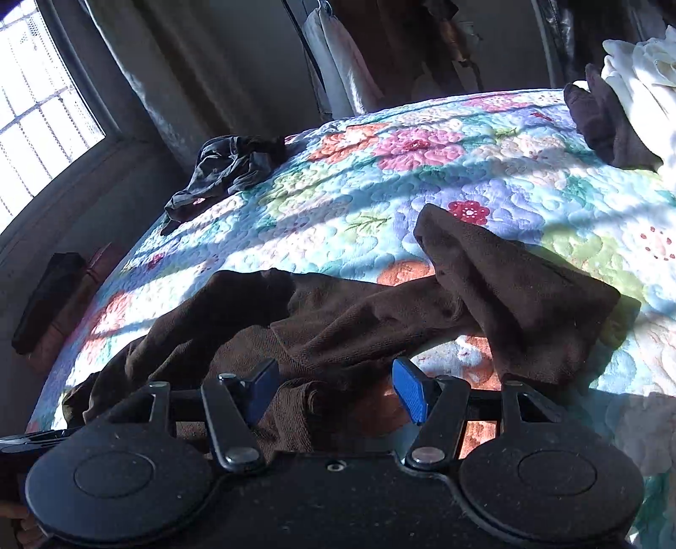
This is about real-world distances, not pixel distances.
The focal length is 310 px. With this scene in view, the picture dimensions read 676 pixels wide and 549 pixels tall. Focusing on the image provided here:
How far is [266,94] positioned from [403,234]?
3.792 ft

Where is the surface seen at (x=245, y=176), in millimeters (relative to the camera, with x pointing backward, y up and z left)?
(-605, 242, 183)

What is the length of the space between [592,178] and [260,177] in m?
0.565

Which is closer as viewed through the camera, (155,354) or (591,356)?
(591,356)

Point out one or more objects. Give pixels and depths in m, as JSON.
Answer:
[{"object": "quilt", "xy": [423, 168], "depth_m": 0.386}]

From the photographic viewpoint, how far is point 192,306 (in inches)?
11.38

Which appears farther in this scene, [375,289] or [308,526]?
[375,289]

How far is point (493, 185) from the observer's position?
0.310 m

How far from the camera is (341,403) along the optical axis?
20.9 cm

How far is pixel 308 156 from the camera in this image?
1.978 ft

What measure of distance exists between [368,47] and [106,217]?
1038mm

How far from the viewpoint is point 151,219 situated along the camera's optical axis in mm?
1027

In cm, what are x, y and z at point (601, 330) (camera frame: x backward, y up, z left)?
(-16.4, -2.6, -19.0)

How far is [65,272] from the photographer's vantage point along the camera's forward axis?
0.570 meters

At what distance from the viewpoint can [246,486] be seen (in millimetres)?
49

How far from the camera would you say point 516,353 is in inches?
6.73

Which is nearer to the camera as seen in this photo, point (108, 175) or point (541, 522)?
point (541, 522)

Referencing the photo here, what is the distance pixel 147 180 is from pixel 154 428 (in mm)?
1267
